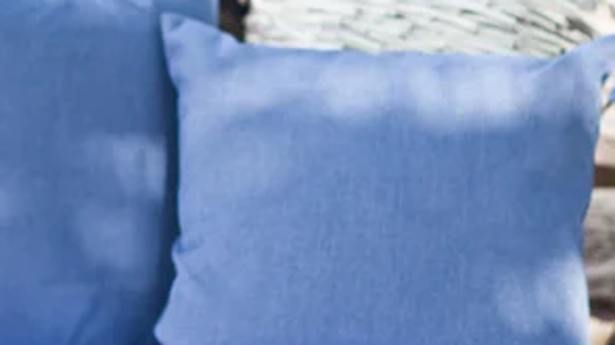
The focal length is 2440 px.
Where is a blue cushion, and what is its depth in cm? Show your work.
Pixel: (381, 235)
Opposite edges: (180, 185), (586, 293)
Size in pixels = √((586 − 180)² + (293 − 185)²) = 420 px
True size ≈ 44.6 cm
Depth = focal length × true size ÷ size in pixels = 2440 × 44.6 ÷ 420 = 259.1 cm
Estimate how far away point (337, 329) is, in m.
2.559
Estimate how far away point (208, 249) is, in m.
2.657
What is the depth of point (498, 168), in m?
2.587
